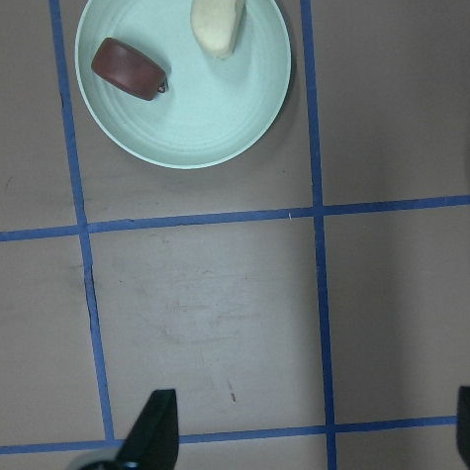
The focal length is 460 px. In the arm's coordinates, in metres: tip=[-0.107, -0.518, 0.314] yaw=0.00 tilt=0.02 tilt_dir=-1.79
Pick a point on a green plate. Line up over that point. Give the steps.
Green plate: pixel (218, 106)
Going straight down, the gripper lands at: (292, 251)
Error right in the picture ≈ -0.073 m
Error up in the picture ≈ 0.147 m
Picture right, in the arm's axes = (cos(yaw), sin(yaw)) = (cos(0.00), sin(0.00)) = (1.000, 0.000)
Picture up, in the arm's axes = (-sin(yaw), cos(yaw)) = (0.000, 1.000)
Move = error right × picture right + error up × picture up = -0.073 × (1.000, 0.000) + 0.147 × (0.000, 1.000) = (-0.073, 0.147) m
Goal = tip + move = (-0.107, -0.518) + (-0.073, 0.147) = (-0.180, -0.371) m
Distance to move = √((-0.073)² + 0.147²) = 0.164 m
Lined up before moving (within 0.02 m)? 0.164 ≥ 0.02, so no
